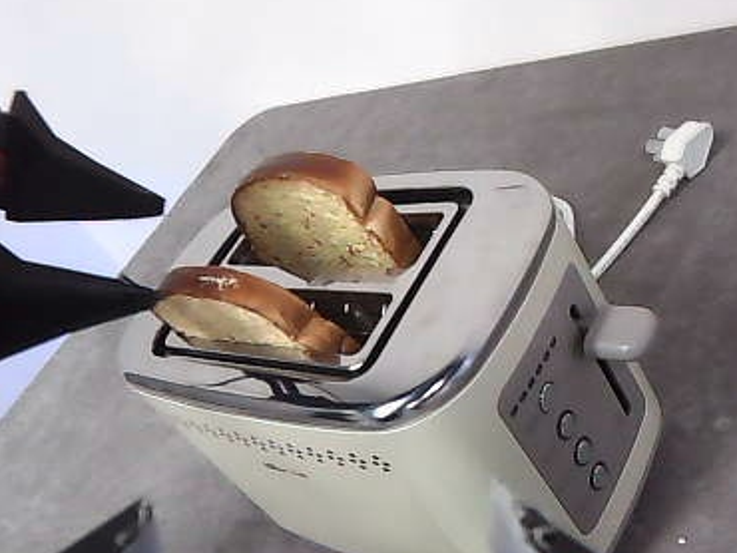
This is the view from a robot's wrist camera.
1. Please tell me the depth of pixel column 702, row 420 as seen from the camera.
0.499 metres
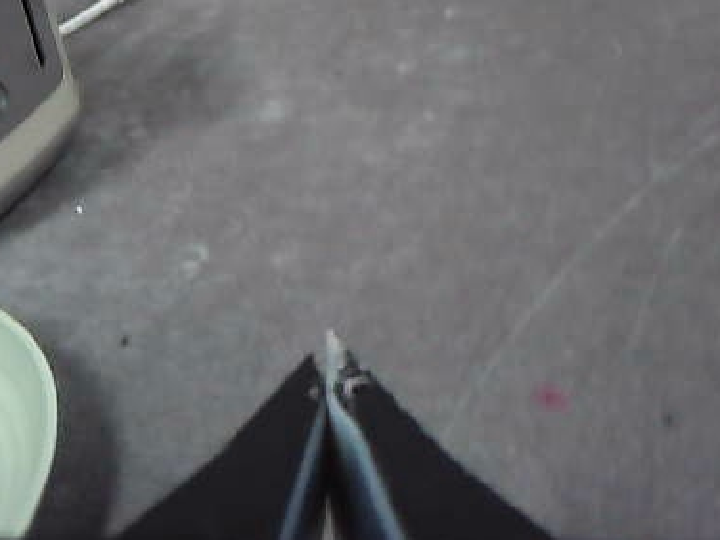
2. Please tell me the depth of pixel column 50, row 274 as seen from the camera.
0.373 metres
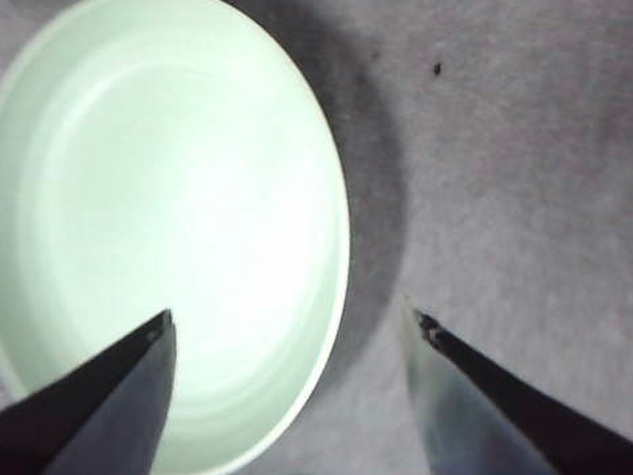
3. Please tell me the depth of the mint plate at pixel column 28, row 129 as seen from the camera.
0.274 metres
